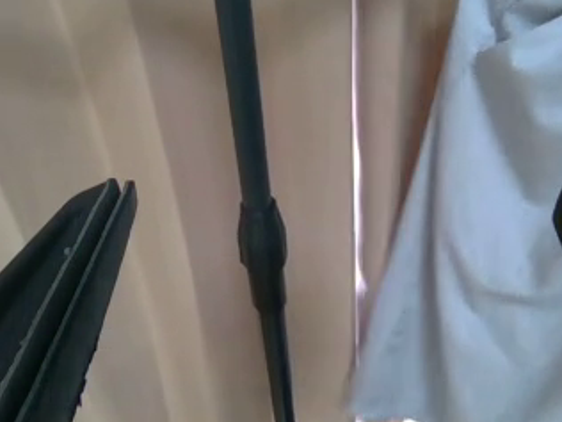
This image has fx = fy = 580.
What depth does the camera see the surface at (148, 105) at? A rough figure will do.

54 centimetres.

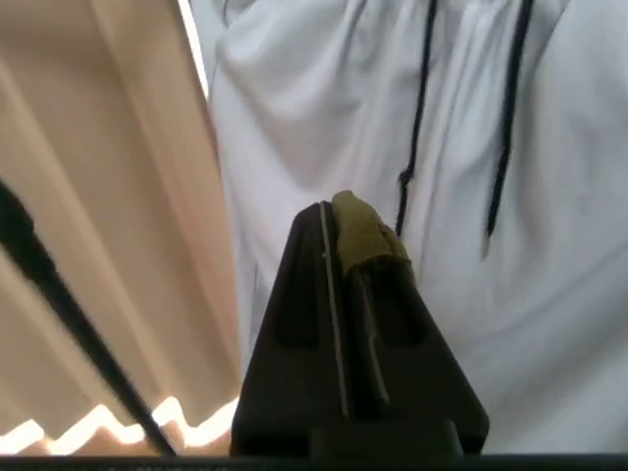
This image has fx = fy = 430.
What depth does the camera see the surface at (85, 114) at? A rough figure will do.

52 centimetres.

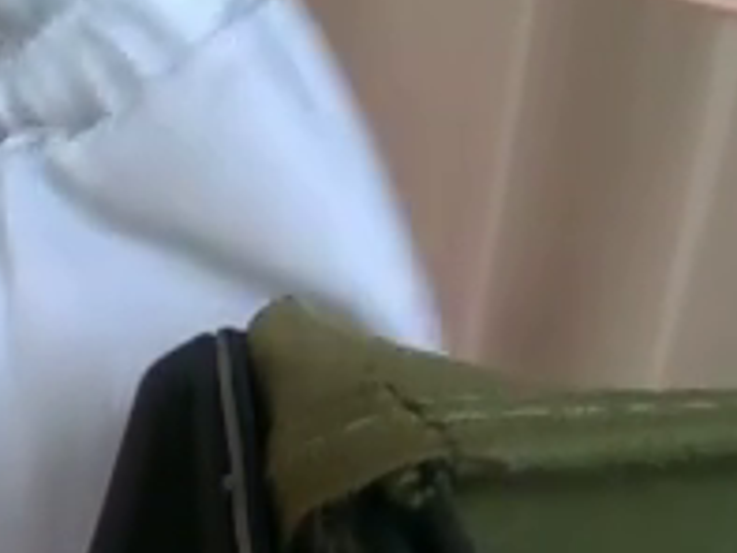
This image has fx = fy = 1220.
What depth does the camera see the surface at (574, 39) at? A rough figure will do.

69 centimetres.

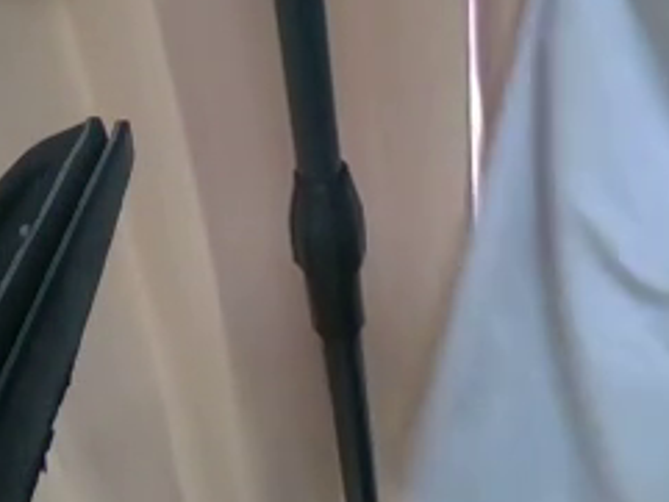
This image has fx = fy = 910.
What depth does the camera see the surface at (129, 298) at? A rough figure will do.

68 centimetres.

